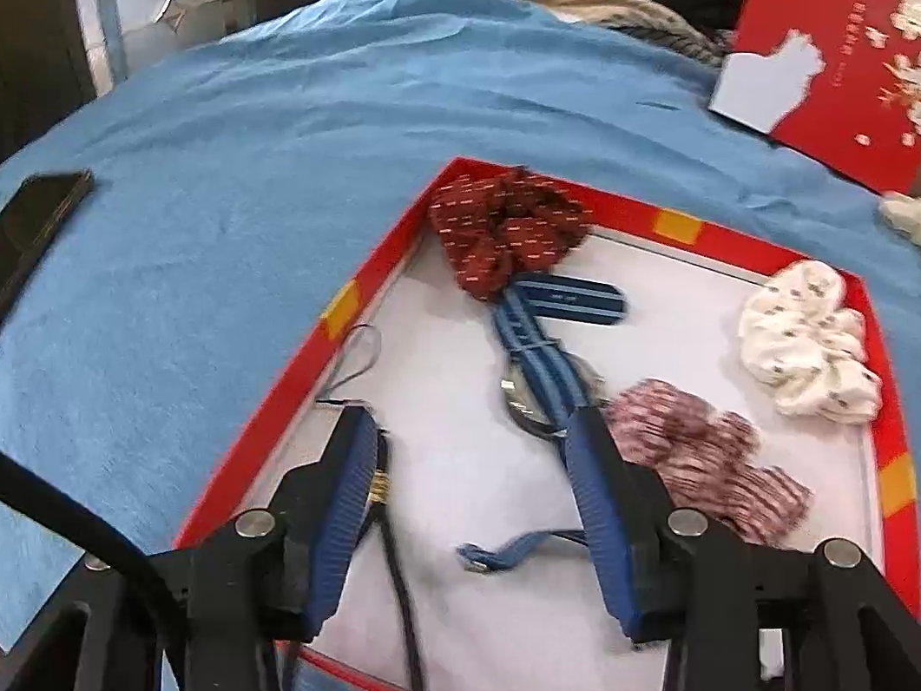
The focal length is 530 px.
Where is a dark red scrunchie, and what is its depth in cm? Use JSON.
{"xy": [503, 227], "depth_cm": 26.0}
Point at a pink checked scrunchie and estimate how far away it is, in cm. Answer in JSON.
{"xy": [703, 461], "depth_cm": 15.4}
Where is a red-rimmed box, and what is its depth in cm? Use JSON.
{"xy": [898, 482], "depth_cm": 16.9}
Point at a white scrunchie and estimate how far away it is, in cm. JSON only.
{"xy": [811, 340], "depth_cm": 21.6}
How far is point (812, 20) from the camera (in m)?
0.396
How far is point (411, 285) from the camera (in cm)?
26.1
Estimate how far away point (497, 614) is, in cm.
15.1
